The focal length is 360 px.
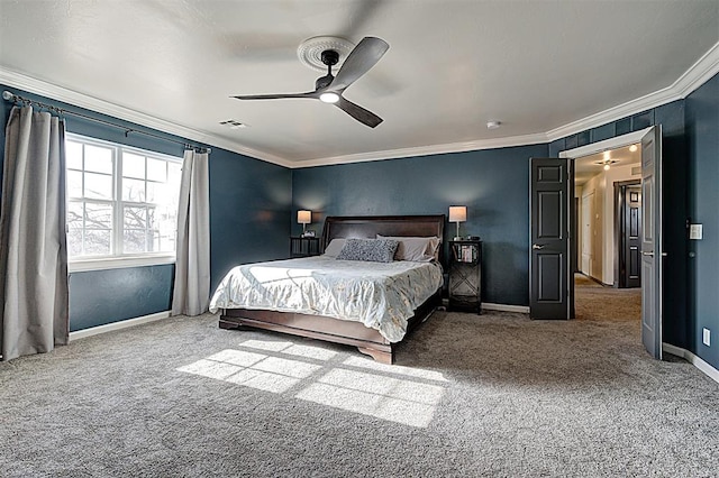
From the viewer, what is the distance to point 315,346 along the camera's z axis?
3.52 meters

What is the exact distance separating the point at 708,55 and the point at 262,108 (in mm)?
3972

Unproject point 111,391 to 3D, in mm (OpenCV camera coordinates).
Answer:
(-1724, 1060, 2480)

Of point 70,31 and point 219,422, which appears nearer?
point 219,422

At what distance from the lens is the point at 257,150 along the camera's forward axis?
19.5ft

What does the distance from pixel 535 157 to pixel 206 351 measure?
474cm

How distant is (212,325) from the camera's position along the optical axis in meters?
4.21

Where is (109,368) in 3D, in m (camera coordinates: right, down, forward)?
(-2.03, 1.05, 2.89)

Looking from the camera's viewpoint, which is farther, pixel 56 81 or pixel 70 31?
pixel 56 81

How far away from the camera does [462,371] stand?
284cm

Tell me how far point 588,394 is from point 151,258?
466 cm

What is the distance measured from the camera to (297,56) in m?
2.79

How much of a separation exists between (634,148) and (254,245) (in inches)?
248

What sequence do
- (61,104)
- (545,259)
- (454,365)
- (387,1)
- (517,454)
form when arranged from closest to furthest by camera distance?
1. (517,454)
2. (387,1)
3. (454,365)
4. (61,104)
5. (545,259)

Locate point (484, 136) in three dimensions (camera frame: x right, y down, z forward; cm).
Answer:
(179, -147, 508)

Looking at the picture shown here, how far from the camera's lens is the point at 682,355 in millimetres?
3242

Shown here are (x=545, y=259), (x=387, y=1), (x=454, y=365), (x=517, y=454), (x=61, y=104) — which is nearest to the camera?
(x=517, y=454)

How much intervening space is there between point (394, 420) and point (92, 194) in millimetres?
3913

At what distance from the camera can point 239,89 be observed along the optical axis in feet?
11.3

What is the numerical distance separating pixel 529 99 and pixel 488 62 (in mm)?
1065

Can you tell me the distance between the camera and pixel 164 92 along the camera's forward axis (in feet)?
11.7

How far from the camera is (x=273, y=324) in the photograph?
376 cm

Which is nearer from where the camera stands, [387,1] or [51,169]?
[387,1]
